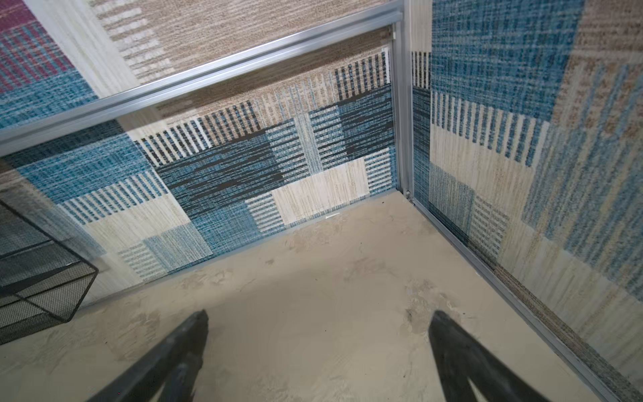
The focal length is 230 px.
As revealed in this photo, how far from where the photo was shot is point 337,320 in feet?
1.30

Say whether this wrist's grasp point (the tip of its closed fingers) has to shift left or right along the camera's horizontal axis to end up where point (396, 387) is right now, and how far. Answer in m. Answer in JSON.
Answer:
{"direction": "right", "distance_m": 0.107}

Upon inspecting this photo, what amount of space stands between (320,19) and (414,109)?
26.0 cm

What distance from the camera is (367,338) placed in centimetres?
36.1

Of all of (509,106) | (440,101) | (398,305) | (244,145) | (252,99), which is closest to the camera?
(509,106)

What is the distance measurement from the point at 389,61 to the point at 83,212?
2.427 ft

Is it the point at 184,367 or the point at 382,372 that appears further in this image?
the point at 382,372

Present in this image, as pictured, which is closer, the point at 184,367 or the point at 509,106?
the point at 184,367

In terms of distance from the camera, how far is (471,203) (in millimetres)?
427

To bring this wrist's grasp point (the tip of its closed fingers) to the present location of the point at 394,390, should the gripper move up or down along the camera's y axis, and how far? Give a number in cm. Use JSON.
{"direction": "down", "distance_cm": 19.2}

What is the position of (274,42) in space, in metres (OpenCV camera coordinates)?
(-0.071, -0.242, 0.374)

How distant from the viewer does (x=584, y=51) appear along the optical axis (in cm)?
20.9

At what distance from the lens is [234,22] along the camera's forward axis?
0.40m

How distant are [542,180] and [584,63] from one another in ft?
0.42

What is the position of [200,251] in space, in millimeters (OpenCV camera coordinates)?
(-321, 134, 616)

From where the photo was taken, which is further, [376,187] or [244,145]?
[376,187]

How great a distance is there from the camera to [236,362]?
1.258 ft

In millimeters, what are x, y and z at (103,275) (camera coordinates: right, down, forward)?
(-552, 185, 582)

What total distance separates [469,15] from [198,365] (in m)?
0.44

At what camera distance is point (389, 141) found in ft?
1.92

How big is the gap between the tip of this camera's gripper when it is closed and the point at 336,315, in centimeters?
34.2

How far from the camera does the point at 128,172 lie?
0.48m

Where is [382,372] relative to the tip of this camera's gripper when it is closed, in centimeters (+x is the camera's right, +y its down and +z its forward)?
(9.3, 18.2, 22.8)

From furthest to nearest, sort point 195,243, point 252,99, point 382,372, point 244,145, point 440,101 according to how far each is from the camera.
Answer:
point 195,243
point 244,145
point 252,99
point 440,101
point 382,372

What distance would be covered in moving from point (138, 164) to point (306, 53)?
1.353 feet

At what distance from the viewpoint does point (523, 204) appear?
0.32m

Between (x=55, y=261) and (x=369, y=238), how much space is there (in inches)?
27.61
